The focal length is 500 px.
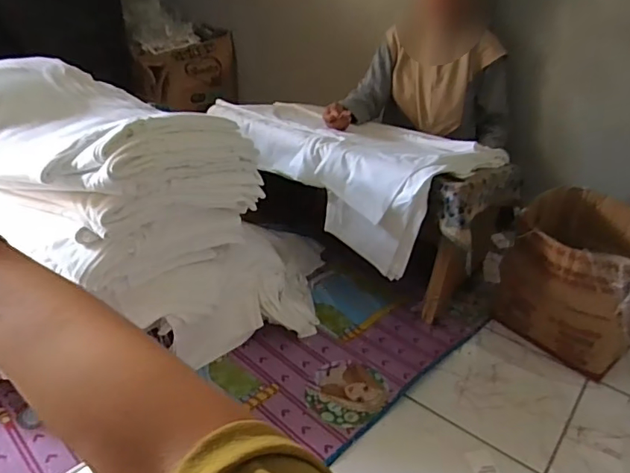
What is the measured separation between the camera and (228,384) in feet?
3.289

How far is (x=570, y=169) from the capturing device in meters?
1.700

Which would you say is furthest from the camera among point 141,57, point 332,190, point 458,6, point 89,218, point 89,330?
point 141,57

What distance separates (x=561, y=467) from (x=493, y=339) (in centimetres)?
32.5

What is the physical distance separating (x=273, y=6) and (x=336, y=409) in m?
1.905

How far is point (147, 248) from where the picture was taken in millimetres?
874

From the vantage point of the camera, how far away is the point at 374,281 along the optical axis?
4.379 ft

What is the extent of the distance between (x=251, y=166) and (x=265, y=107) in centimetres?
48.9

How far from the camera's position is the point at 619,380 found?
104.8 centimetres

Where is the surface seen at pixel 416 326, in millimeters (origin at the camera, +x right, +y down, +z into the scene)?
(239, 211, 1153)

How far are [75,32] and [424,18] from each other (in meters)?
1.374

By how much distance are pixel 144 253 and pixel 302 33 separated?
1633mm

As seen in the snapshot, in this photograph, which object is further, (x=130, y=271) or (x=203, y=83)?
(x=203, y=83)

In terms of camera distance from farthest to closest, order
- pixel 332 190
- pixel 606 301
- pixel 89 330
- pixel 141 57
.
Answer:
pixel 141 57 > pixel 332 190 > pixel 606 301 > pixel 89 330

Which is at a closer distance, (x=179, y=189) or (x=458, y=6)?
(x=179, y=189)

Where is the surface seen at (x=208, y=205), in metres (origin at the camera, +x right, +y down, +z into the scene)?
(-0.194, -0.057, 0.940)

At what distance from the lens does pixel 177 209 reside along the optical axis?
0.887 metres

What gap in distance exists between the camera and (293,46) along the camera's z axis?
2.252 m

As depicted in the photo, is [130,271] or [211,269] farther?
[211,269]

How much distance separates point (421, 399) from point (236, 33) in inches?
79.74

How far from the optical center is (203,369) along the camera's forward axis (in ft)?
3.376

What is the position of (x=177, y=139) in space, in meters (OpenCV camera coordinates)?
(-0.231, -0.165, 0.871)

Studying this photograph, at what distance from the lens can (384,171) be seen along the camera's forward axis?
41.34 inches
